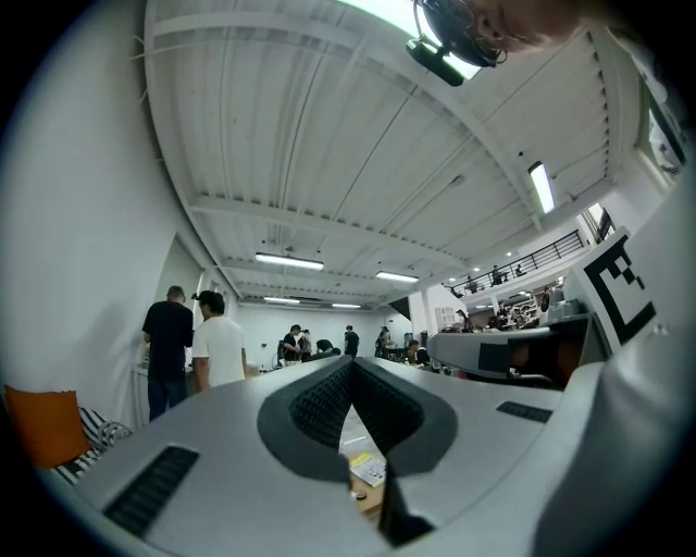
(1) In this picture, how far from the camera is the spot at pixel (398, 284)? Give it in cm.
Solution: 473.1 cm.
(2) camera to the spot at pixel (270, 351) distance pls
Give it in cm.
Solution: 458.3 cm.
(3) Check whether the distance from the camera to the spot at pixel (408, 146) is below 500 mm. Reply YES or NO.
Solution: NO.
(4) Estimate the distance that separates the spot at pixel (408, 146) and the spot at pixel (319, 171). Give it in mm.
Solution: 936 mm.
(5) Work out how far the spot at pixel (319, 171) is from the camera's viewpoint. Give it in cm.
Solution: 156.0 cm.
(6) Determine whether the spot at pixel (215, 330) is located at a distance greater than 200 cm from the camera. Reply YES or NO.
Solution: NO.
